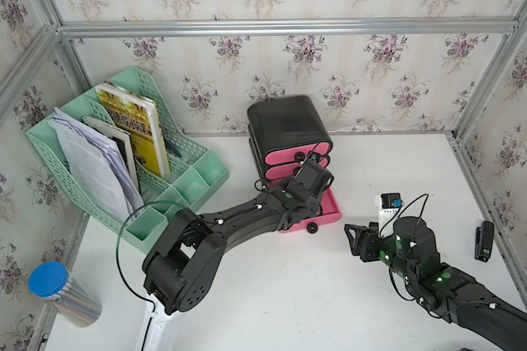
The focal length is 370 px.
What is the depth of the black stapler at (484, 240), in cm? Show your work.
Endpoints: (481, 260), (486, 220)
Actual size ≈ 10.6 cm
Size in pixels = √((486 − 481)² + (260 − 220)²) = 40 px
Distance from the camera = focal length × actual size / size in pixels = 370 × 10.6 / 40 = 98.0 cm
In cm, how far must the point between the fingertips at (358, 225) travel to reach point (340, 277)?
15.7
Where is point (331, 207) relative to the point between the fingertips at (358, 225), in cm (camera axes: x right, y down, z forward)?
-3.4, -2.3, 17.2
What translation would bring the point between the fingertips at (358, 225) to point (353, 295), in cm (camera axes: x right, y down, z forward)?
-0.6, 17.4, 3.4
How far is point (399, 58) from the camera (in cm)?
107.3
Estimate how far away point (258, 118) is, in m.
1.04
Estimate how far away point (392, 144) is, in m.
1.22
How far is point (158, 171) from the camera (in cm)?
105.5
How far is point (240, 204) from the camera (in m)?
0.64
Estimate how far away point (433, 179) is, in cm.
111.6
